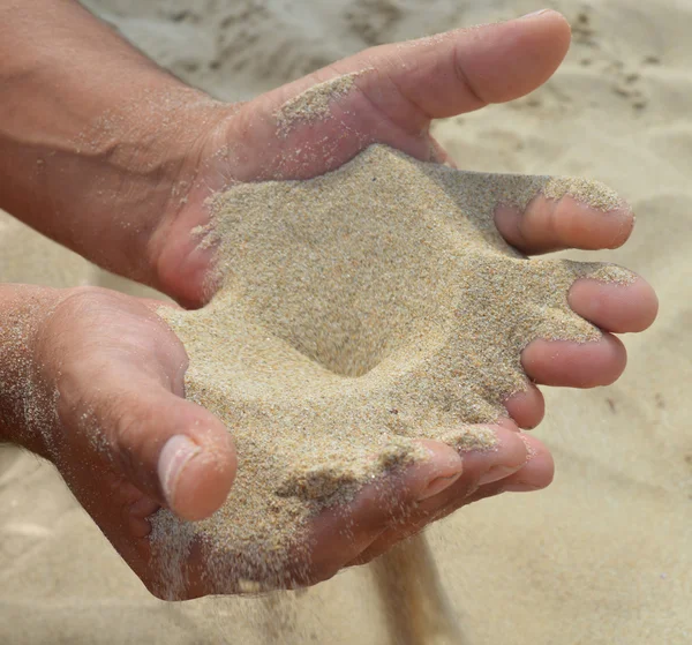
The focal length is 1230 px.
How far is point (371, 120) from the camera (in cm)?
44.9
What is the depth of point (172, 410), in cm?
30.3
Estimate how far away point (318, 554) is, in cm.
33.0
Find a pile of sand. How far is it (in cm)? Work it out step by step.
Position in the image: (359, 336)
Opposite edges: (155, 544), (518, 177)
Span in pixels = sqrt((518 - 155)^2 + (544 - 177)^2) = 516 px
Real span ≈ 16.5 cm
Distance = focal length * real span / span in pixels = 1230 * 16.5 / 516 = 39.3 cm
